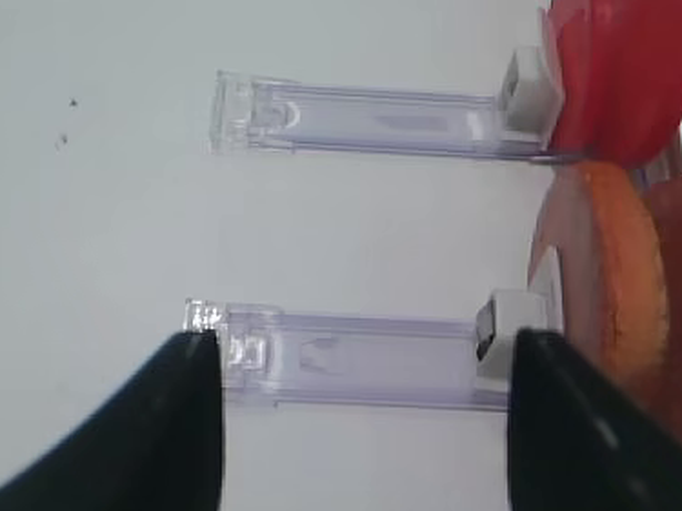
- how far the spot at (x=471, y=171) from the spot at (x=537, y=166)
(in inches) Number only.
= 1.2
- how far the spot at (x=246, y=337) from the spot at (x=288, y=146)
(in inches) Number only.
= 3.5
- how far the spot at (x=524, y=271) from the spot at (x=246, y=266)
(in inches) Number only.
= 4.4
- How far off is the spot at (x=246, y=337) from whoever took this picture, in inches? Number only.
= 13.3
- Please tell me the depth of the spot at (x=461, y=370) as seen from the camera. (in inches) Number only.
= 13.2
- How much distance separates the camera from the spot at (x=246, y=266), in inches? Number only.
= 13.9
- What's the distance to the spot at (x=288, y=146) from the camera position, in inches? Number only.
= 15.1
